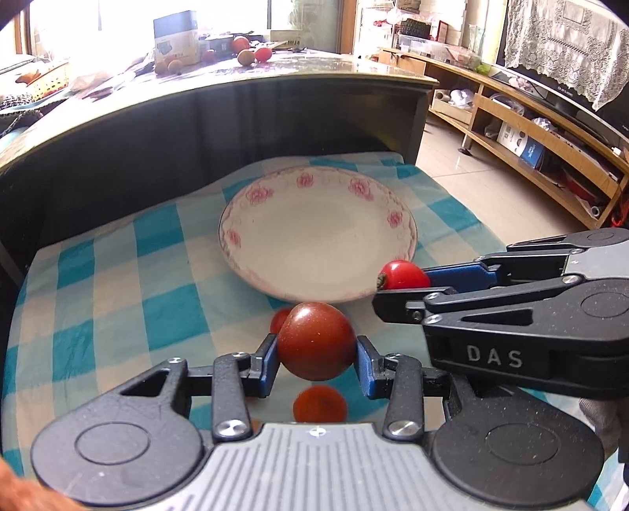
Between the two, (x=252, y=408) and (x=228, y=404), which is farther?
(x=252, y=408)

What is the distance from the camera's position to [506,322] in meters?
0.078

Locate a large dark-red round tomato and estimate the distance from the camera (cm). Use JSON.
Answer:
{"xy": [315, 341], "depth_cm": 13.0}

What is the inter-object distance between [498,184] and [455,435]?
1.286 m

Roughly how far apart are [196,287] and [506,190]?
4.030 feet

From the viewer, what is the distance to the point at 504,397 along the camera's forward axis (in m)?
0.065

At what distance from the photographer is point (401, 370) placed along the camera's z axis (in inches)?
3.75

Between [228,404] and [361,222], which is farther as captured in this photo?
[361,222]

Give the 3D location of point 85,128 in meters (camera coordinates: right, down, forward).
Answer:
(-0.228, -0.143, 0.195)

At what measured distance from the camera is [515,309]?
76mm

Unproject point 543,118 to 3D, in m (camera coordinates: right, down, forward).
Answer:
(0.889, -0.602, 0.758)

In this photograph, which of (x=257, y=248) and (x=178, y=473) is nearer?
(x=178, y=473)

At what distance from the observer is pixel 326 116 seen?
32.9cm

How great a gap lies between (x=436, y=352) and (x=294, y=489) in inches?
2.78

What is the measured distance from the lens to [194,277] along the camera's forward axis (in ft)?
0.860

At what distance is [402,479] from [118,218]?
1.247 feet

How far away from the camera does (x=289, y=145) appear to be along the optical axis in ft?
1.124

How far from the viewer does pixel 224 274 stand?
0.878 feet
